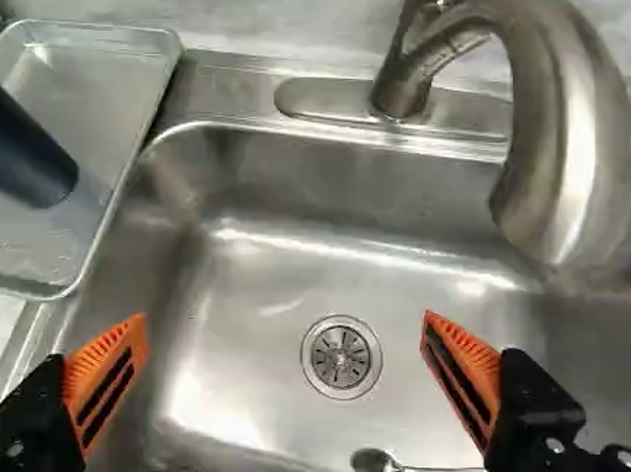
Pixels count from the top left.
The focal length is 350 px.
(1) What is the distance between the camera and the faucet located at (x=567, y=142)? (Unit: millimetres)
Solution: 131 mm or so.
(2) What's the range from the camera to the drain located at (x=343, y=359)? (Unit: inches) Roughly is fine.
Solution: Somewhere near 20 in.
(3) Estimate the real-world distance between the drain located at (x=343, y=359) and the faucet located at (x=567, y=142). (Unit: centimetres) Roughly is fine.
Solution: It's about 42 cm.
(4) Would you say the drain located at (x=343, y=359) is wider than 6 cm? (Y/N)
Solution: Y.
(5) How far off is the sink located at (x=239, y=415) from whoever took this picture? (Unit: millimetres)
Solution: Roughly 476 mm.
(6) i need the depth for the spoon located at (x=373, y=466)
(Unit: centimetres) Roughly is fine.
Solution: That's 44 cm.
